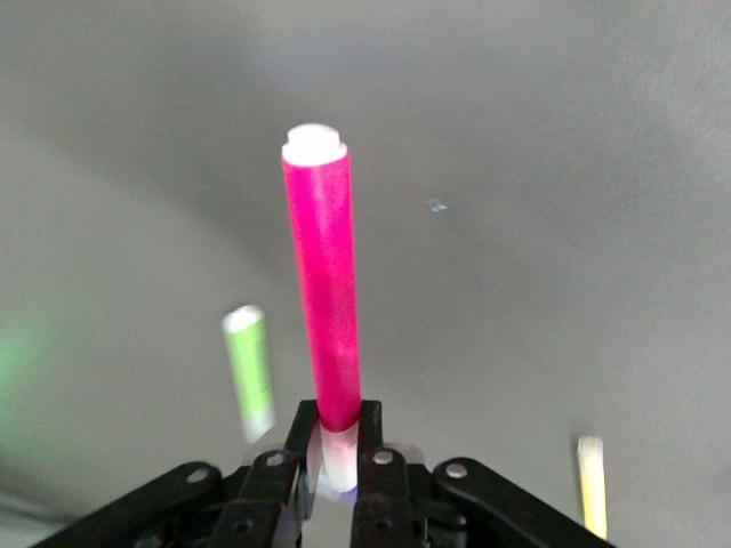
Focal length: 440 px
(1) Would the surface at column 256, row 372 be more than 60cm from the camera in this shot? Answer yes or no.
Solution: No
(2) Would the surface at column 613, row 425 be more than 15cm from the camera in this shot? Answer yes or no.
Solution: Yes
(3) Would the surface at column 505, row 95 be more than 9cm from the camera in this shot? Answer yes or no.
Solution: Yes
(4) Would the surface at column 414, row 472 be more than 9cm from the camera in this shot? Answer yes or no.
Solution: Yes
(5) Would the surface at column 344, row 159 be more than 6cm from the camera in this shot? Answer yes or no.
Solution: Yes
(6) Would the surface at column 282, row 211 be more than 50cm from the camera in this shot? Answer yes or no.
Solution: No
